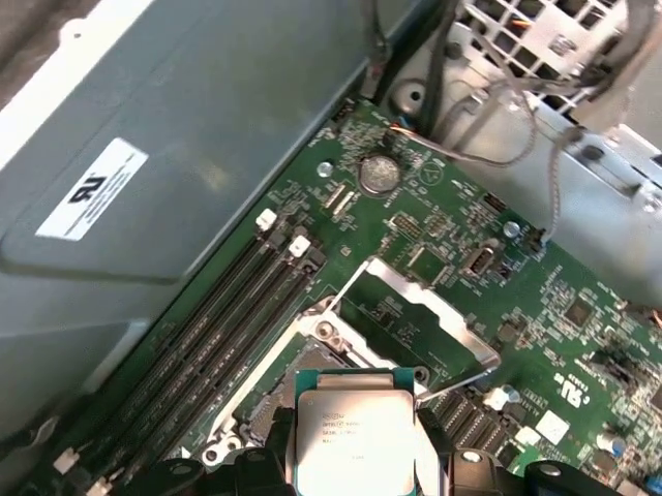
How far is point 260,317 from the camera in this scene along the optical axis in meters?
0.204

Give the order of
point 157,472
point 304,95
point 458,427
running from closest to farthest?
point 157,472, point 304,95, point 458,427

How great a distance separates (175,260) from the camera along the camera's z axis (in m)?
0.179

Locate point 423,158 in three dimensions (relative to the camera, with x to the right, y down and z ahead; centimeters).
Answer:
(4.8, -5.0, 21.4)

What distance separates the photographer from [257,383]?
20.1cm

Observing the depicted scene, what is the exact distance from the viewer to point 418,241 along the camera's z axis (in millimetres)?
209

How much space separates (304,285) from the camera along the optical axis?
0.203 m

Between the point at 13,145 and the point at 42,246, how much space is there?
4.7 centimetres

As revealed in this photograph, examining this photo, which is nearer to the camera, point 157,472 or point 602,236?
point 157,472

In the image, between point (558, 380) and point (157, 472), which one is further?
point (558, 380)

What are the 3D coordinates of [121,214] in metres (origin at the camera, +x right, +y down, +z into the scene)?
(-0.062, -0.011, 0.119)

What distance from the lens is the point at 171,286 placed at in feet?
0.634

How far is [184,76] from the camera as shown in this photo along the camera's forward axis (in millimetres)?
101

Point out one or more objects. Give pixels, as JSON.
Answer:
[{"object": "cpu cover", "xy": [420, 299]}]

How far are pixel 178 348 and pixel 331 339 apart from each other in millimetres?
77

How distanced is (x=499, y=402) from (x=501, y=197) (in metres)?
0.108

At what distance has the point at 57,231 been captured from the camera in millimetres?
101

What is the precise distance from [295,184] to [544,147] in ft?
0.464
